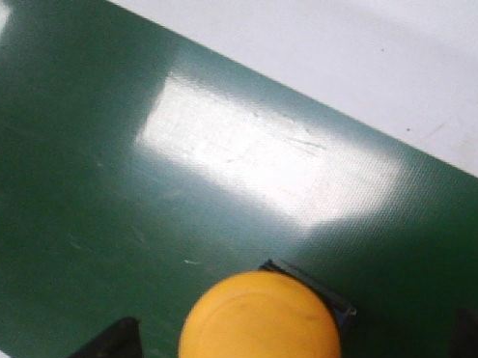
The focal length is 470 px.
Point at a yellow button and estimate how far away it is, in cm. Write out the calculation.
Pixel: (259, 346)
Endpoints: (179, 356), (339, 356)
Apparent size = 339 - 179 = 160 px
Real size ~ 3.9 cm
Distance = focal length * real size / apparent size = 470 * 3.9 / 160 = 11.5 cm
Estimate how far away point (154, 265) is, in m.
0.19
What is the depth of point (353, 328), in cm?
17.9
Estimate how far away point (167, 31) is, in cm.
19.7
